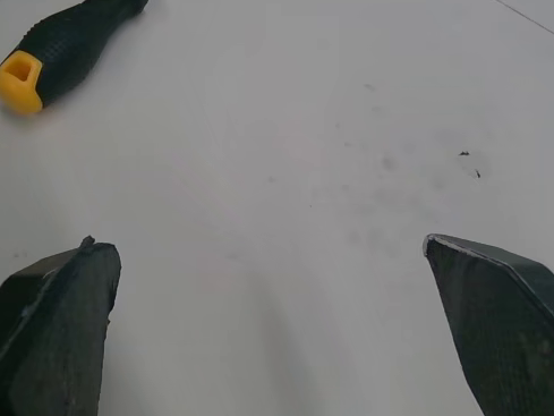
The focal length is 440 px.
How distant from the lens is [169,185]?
0.181 metres

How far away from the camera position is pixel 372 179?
206mm

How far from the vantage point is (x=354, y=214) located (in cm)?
19.6

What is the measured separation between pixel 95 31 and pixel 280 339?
0.499 feet

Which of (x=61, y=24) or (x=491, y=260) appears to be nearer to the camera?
(x=491, y=260)

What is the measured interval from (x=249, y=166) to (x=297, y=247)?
0.041 meters

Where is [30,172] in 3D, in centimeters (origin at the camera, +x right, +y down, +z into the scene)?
(-9.8, -1.4, 16.9)

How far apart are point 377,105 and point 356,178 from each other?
0.044 metres

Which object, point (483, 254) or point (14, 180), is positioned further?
point (14, 180)

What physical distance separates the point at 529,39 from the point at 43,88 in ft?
0.876

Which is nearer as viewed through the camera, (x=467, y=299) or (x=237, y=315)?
(x=467, y=299)

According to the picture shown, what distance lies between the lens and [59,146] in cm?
17.6

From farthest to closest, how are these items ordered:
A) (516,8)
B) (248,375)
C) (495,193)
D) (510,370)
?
(516,8) → (495,193) → (248,375) → (510,370)

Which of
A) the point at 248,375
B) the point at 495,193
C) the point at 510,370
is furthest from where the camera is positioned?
the point at 495,193

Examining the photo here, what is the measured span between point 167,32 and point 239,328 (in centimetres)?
14.3

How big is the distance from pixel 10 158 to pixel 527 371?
181 millimetres

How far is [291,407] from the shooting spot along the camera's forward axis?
0.156 metres

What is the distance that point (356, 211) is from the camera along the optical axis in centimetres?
19.7

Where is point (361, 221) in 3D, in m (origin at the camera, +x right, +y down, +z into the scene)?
(0.036, 0.006, 0.196)

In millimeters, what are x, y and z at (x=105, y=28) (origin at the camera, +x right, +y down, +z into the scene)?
(-77, -81, 194)

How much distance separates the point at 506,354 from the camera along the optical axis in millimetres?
73

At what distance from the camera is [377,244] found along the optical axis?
0.193 metres

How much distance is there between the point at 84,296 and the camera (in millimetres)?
76
